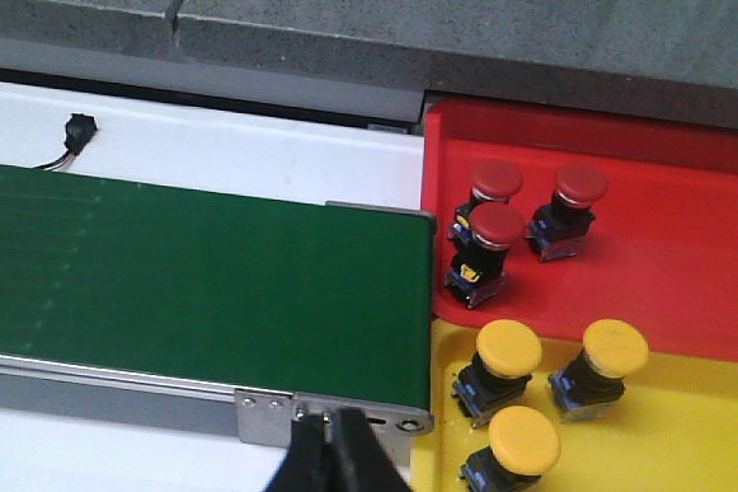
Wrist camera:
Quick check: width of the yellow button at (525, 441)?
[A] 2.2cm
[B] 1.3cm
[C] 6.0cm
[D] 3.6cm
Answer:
[D]
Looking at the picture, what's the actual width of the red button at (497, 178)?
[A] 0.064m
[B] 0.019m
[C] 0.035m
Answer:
[C]
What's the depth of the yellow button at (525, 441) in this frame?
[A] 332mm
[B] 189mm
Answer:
[A]
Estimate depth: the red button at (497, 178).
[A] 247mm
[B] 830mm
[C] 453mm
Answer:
[C]
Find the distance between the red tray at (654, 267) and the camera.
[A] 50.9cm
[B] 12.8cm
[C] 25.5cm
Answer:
[A]
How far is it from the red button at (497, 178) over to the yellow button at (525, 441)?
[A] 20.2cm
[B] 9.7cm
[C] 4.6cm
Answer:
[A]
